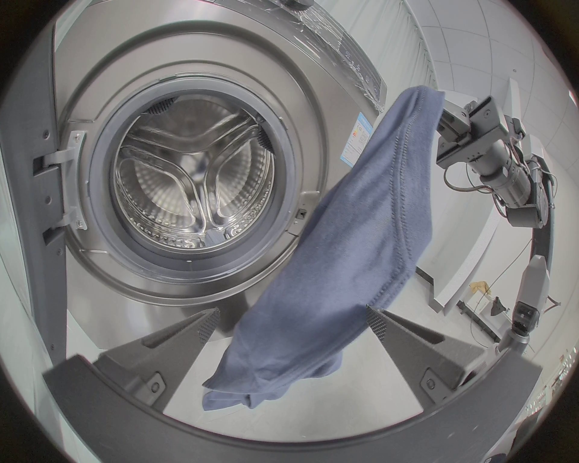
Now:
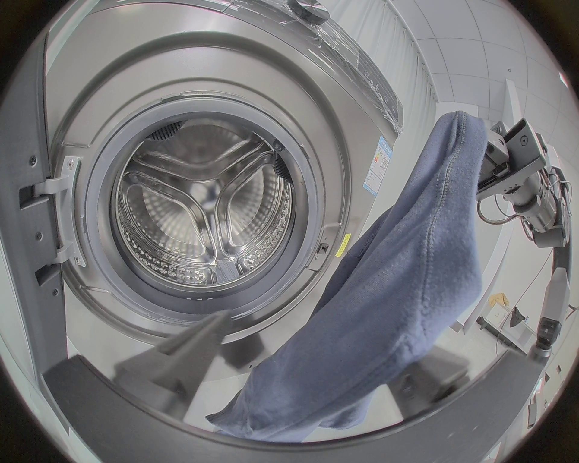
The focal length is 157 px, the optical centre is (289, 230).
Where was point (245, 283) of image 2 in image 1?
[231, 245]
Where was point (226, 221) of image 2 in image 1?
[214, 193]
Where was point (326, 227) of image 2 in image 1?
[304, 193]
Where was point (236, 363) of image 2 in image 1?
[224, 325]
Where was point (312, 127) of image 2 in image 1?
[291, 103]
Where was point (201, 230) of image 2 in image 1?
[190, 201]
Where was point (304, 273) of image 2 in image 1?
[284, 236]
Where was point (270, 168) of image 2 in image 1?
[257, 141]
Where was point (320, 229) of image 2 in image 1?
[298, 195]
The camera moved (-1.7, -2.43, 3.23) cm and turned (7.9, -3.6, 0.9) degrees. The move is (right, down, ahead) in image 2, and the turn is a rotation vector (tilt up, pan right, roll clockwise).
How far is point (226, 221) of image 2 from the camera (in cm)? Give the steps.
Match in image 1: (214, 193)
Lens distortion: small
Without the rotation = (214, 193) rotated by (-7.9, 3.6, -0.9) degrees = (227, 217)
Shift in y = 217 - 221 = -4 px, too small to triangulate
Estimated depth ~ 46.7 cm
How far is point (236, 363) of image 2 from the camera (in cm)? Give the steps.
Match in image 1: (224, 325)
Lens distortion: too large to triangulate
Estimated depth ~ 31.0 cm
